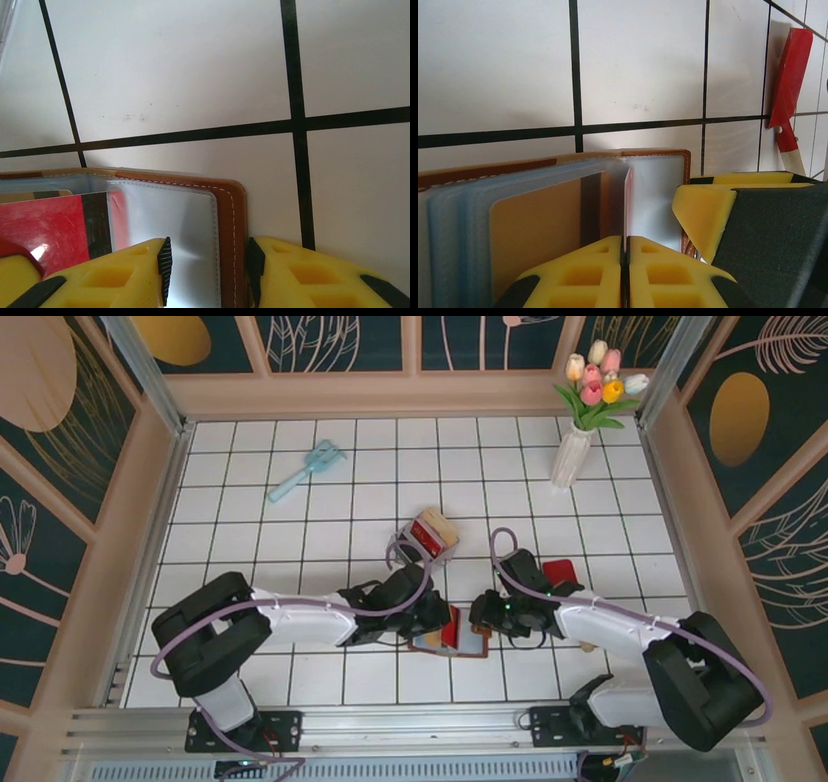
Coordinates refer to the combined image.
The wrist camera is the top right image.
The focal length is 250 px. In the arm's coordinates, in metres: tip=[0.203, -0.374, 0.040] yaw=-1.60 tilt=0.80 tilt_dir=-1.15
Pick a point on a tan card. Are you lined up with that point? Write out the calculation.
Tan card: pixel (539, 230)
Spot straight below the gripper: (588, 227)
Offset right in the picture: about -0.023 m
Offset up in the picture: about 0.006 m
Picture right, in the arm's axes = (cos(yaw), sin(yaw)) = (cos(-1.60), sin(-1.60)) = (-0.029, -1.000)
Picture up, in the arm's axes = (-sin(yaw), cos(yaw)) = (1.000, -0.029)
Move = offset right * picture right + offset up * picture up = -0.023 * (-0.029, -1.000) + 0.006 * (1.000, -0.029) = (0.007, 0.023) m
Target = tip + move = (0.203, -0.374) + (0.007, 0.023) = (0.210, -0.351) m
Length of the move = sqrt(0.007^2 + 0.023^2) = 0.024 m
Lined up (within 0.02 m)? 0.024 >= 0.02, so no
